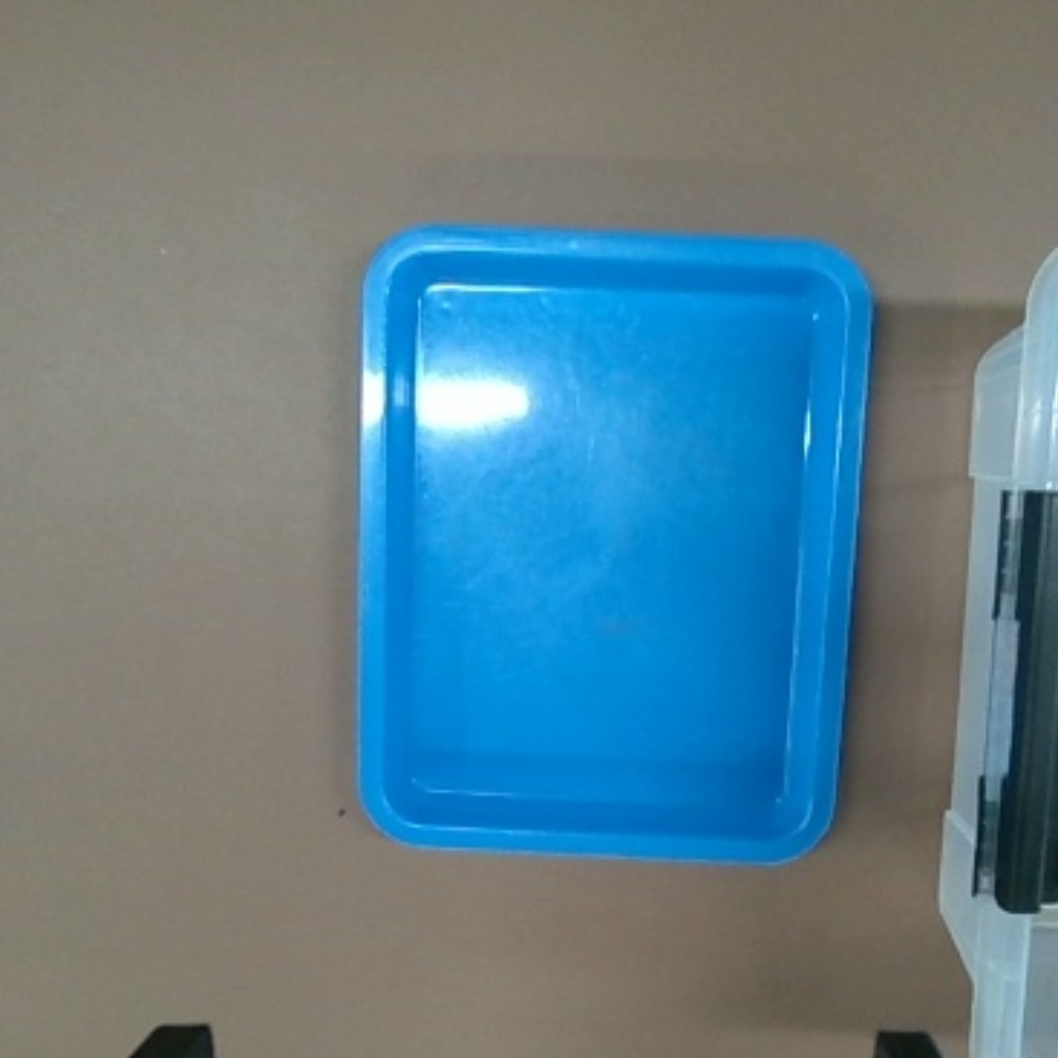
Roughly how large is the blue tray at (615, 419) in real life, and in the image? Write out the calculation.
Physical size ≈ 33.2 cm
Edge pixels: (596, 855), (620, 236)
Size in the image = √((620 - 596)² + (855 - 236)²) = 619 px
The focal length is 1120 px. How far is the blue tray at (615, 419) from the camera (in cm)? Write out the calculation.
Depth = focal length · physical size / size in the image = 1120 · 33.2 / 619 = 60.1 cm
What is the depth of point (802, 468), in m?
0.61
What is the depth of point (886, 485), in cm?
61.8
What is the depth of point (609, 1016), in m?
0.68
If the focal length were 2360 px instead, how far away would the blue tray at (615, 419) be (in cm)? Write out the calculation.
Depth = focal length · physical size / size in the image = 2360 · 33.2 / 619 = 126.6 cm
